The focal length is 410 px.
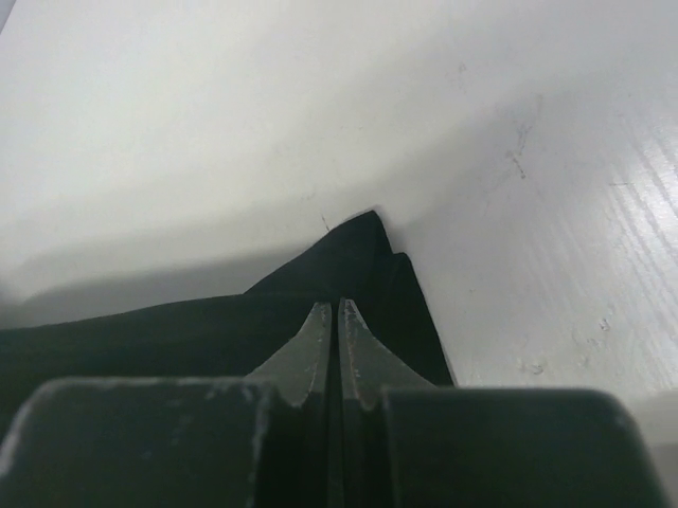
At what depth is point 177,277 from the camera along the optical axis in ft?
0.856

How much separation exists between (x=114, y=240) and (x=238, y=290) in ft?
0.378

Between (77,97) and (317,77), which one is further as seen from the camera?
(77,97)

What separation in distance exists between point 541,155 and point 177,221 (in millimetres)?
199

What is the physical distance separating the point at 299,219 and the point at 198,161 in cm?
7.2

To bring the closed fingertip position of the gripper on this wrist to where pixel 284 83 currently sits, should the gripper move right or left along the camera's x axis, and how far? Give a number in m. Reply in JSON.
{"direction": "left", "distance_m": 0.024}

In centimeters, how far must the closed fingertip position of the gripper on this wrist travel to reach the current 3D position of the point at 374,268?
4.5

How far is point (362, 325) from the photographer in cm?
11.5

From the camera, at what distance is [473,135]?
0.512 ft

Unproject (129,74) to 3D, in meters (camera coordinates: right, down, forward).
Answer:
(-0.124, -0.109, 0.240)

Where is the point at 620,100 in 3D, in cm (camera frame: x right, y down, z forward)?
(9.0, -5.1, 13.1)

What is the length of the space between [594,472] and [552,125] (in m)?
0.140

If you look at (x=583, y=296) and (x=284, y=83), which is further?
(x=284, y=83)

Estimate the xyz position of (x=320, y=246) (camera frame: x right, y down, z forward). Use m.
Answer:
(-0.010, -0.007, 0.201)

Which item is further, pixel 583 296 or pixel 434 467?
pixel 583 296

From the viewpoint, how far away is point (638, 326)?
0.467ft

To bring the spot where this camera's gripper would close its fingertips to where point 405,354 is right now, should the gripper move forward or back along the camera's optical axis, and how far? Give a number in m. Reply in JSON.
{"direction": "forward", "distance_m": 0.038}

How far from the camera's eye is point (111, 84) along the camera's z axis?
25.0cm

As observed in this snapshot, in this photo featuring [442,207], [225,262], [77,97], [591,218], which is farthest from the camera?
[77,97]

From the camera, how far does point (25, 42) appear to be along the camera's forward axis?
28.3 cm

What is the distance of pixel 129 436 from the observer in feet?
0.102

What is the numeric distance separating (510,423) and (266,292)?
20.1cm

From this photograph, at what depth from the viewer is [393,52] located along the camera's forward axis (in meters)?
0.163

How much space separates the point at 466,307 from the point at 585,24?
107 millimetres

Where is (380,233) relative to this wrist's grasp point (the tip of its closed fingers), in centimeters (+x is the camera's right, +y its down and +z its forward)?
(1.9, -2.9, 3.5)

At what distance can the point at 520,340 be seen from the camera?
0.538 feet

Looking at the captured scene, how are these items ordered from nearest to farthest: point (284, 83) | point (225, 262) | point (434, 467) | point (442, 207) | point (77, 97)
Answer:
1. point (434, 467)
2. point (442, 207)
3. point (284, 83)
4. point (225, 262)
5. point (77, 97)
